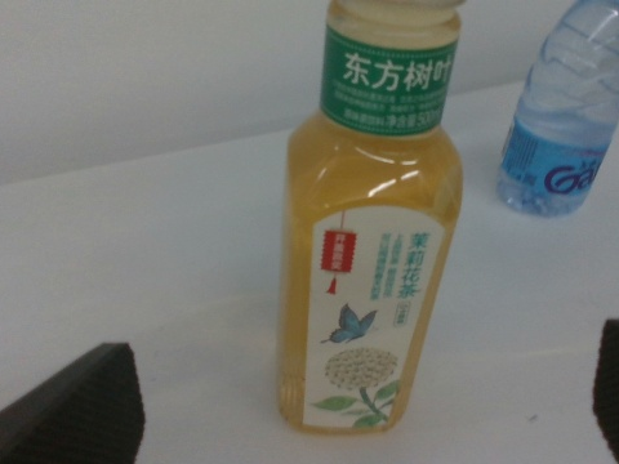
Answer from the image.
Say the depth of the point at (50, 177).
Around 43.4 cm.
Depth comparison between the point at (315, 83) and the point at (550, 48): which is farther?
The point at (315, 83).
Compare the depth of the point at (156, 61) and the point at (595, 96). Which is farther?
The point at (156, 61).
